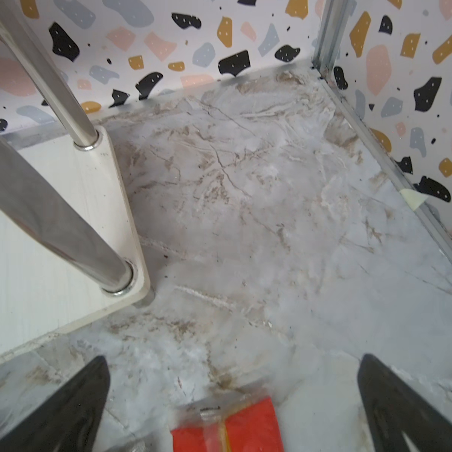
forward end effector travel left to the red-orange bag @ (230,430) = 1.9 inches
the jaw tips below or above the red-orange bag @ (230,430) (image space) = Above
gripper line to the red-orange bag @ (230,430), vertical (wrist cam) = Down by 5.4 inches
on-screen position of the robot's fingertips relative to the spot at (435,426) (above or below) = Above
